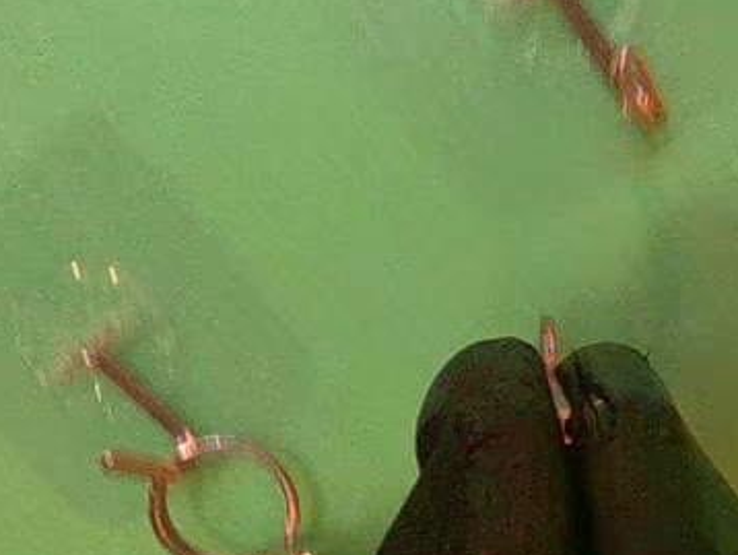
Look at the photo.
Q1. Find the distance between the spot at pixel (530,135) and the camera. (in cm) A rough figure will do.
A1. 13 cm

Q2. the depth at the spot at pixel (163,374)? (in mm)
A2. 152 mm

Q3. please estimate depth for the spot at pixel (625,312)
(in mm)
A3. 130 mm

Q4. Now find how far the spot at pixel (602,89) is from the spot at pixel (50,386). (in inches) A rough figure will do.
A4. 4 in

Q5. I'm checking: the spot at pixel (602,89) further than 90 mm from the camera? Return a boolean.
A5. True

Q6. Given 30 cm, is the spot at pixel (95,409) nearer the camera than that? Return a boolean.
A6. True

